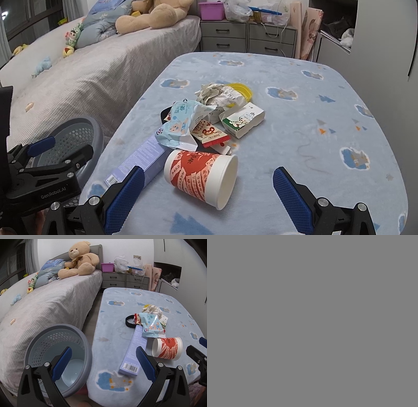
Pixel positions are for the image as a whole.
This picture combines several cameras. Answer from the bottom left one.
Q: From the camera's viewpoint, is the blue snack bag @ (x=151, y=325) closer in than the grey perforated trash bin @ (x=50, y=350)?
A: Yes
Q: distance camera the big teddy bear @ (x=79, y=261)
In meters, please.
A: 0.985 meters
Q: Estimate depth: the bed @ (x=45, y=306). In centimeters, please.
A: 32.5 centimeters
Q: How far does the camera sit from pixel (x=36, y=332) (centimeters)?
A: 25.6 centimeters
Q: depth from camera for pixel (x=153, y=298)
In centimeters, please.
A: 45.6 centimeters
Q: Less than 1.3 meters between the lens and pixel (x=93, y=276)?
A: Yes
